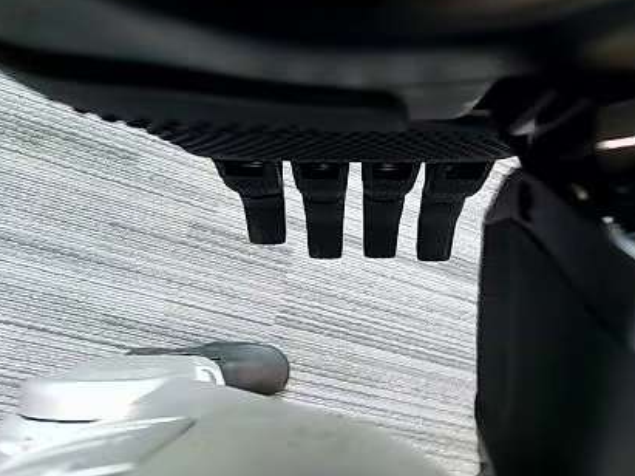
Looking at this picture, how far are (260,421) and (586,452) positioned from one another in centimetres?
5.0

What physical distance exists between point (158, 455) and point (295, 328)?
53.5 cm

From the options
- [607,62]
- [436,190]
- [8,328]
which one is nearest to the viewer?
[607,62]

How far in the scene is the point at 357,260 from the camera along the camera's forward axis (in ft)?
2.062

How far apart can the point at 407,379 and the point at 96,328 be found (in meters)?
0.389

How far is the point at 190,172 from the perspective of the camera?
0.592m

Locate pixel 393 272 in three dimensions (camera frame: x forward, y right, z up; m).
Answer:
(0.636, 0.105, -0.048)

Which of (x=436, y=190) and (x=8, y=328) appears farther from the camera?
(x=8, y=328)

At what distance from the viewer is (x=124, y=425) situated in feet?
0.348

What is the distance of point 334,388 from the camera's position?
23.94 inches

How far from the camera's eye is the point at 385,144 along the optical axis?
8.5 cm

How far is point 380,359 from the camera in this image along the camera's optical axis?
2.047 ft

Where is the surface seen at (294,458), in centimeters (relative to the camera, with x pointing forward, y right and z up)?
(6.9, -0.3, -3.2)

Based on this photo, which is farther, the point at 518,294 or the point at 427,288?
the point at 427,288

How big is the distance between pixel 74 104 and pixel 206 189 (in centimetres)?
53.9

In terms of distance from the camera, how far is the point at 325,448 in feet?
0.243

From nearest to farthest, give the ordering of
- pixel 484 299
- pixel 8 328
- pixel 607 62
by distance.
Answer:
pixel 607 62
pixel 484 299
pixel 8 328

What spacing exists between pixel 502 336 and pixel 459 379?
24.71 inches

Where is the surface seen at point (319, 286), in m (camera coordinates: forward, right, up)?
(0.619, 0.003, -0.064)

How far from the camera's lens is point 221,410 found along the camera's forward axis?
0.108m

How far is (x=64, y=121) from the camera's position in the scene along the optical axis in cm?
57.1

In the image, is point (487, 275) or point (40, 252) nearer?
point (487, 275)

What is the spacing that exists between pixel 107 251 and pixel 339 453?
0.547 metres
